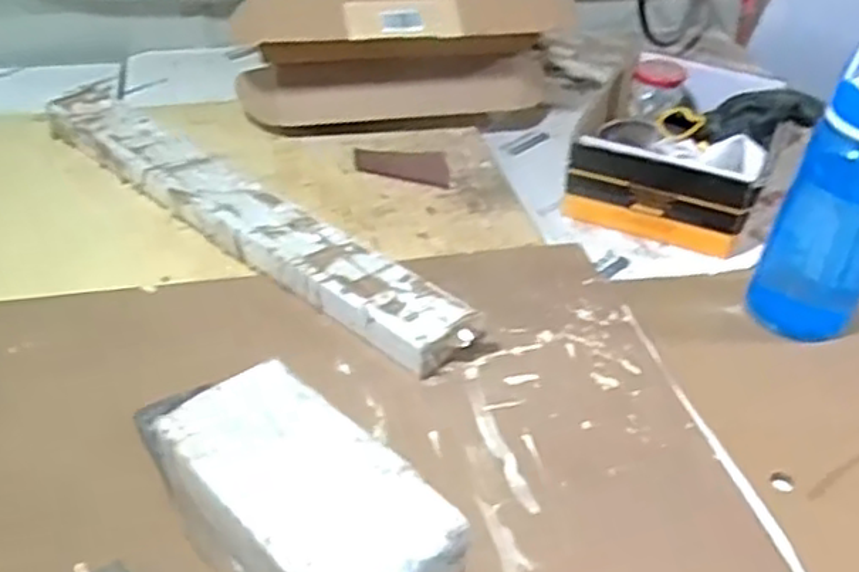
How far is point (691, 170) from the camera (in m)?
0.980
